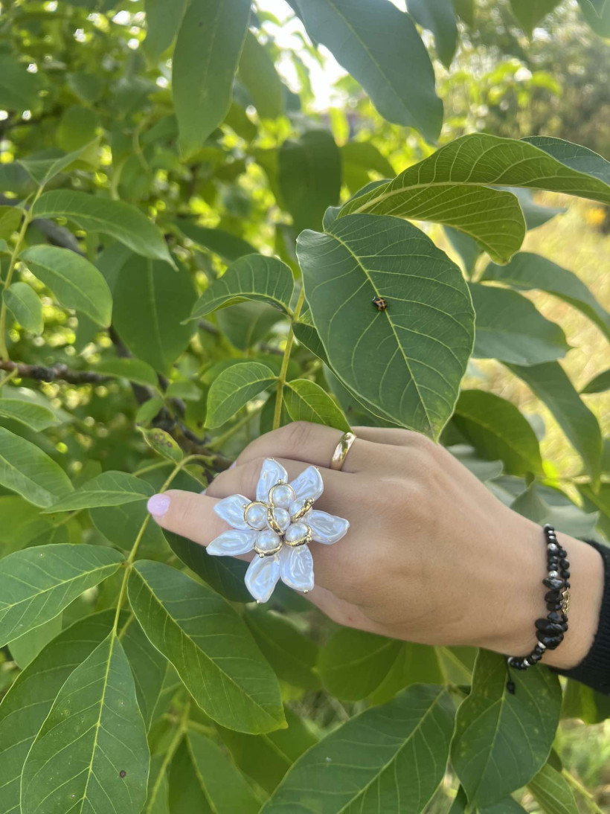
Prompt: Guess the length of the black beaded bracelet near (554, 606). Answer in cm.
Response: 7.1

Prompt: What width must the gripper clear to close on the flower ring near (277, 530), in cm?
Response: 5.1

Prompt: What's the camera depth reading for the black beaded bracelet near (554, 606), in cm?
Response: 40.2

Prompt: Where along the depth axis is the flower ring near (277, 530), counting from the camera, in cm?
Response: 35.4

